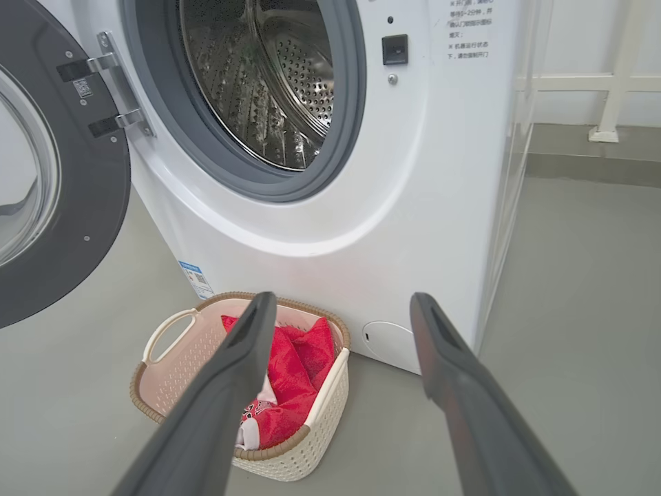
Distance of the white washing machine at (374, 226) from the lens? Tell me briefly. 14.5 inches from the camera.
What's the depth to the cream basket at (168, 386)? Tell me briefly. Depth: 19.8 inches.
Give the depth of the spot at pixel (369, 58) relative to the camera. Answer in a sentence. The depth is 11.3 inches.
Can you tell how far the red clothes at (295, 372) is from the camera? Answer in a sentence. It's roughly 17.5 inches from the lens.
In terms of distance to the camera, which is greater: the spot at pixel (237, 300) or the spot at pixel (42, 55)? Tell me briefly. the spot at pixel (237, 300)
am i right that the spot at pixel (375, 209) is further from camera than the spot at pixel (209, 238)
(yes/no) no
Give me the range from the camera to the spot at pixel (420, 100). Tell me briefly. Maybe 11.0 inches.
